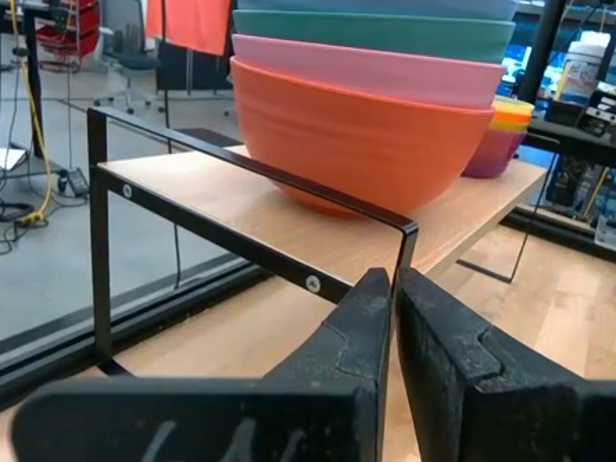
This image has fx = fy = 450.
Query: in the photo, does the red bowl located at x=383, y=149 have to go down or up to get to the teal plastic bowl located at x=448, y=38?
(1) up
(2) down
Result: (1)
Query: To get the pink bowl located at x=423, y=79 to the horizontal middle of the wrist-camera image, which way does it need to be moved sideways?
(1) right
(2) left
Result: (2)
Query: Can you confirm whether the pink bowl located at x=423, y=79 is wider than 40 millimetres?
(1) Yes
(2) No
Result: (2)
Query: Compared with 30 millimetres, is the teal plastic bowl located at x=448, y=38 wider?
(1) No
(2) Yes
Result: (1)
